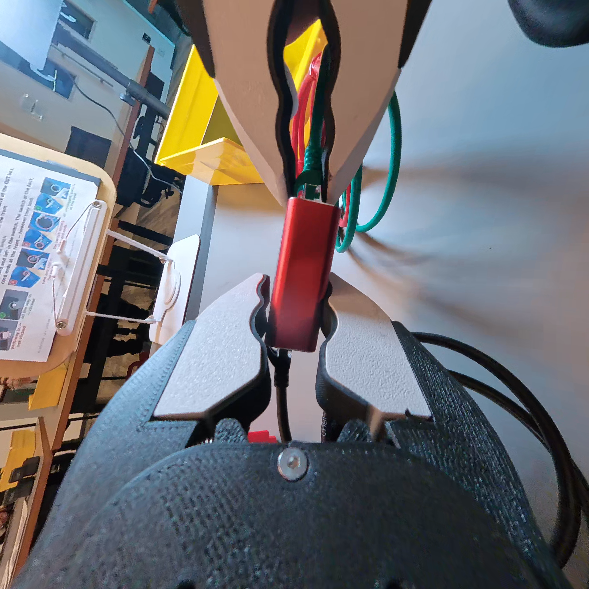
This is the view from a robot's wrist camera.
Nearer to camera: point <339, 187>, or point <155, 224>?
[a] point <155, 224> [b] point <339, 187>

[b] point <339, 187>

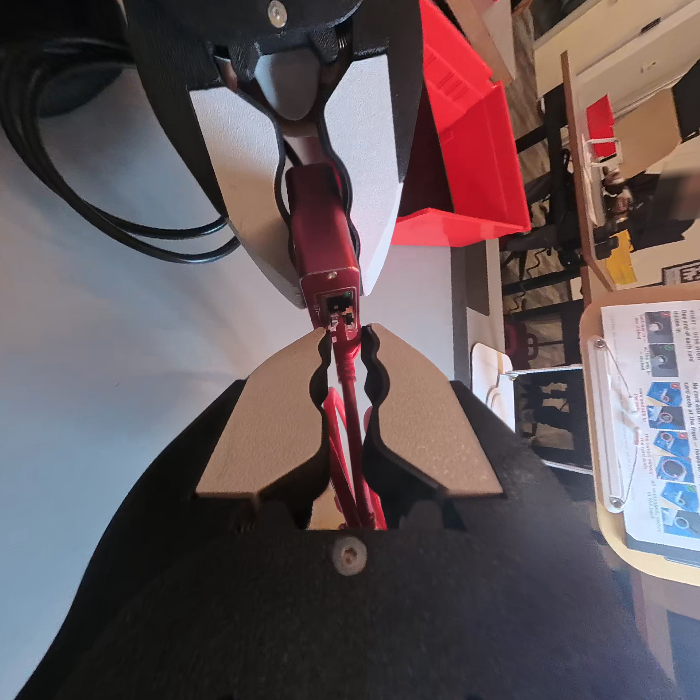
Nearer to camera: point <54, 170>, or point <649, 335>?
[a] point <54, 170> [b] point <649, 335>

[a] point <54, 170>

